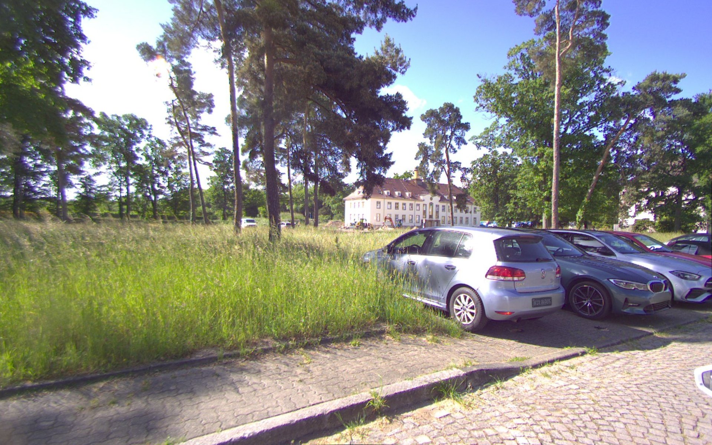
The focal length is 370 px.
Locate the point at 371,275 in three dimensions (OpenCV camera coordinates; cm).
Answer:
(19, 75, 564)

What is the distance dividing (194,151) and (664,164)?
2670 inches

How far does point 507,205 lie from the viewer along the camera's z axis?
72754mm

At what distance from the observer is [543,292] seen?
5.14 metres

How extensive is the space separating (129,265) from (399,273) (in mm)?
3598

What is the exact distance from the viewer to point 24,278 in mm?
3573

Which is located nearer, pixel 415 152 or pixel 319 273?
pixel 319 273

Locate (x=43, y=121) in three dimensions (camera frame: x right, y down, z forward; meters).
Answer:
(-12.96, -4.12, 15.04)

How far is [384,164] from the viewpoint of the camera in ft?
36.1

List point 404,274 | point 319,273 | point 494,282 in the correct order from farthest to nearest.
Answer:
point 404,274 > point 319,273 > point 494,282

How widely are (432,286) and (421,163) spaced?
56847 millimetres

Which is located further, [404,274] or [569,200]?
[569,200]

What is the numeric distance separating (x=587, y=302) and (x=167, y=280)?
22.1ft

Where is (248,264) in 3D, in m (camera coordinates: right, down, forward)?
(-1.63, 0.56, 5.39)

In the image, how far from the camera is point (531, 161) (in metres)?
48.0

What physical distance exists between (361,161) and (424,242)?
20.2ft

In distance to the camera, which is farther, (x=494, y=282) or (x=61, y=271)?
(x=494, y=282)

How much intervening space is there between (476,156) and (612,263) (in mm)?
77459

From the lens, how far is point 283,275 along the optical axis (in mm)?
5421

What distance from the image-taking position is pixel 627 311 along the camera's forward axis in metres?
6.57

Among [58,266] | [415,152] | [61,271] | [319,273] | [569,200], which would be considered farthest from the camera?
[415,152]

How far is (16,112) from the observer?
16020mm

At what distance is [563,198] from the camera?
164 feet
